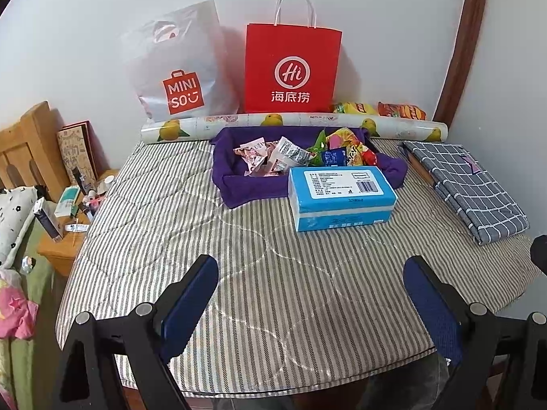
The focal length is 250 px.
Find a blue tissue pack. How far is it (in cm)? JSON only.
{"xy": [325, 196], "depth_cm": 34.5}
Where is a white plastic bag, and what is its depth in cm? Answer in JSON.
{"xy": [175, 57], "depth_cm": 41.9}
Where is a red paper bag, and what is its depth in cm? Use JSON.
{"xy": [291, 62], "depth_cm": 52.4}
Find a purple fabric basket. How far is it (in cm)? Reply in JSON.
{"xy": [238, 188], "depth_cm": 38.9}
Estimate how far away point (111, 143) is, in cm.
63.1
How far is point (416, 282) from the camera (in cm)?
9.7
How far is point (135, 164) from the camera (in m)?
0.446
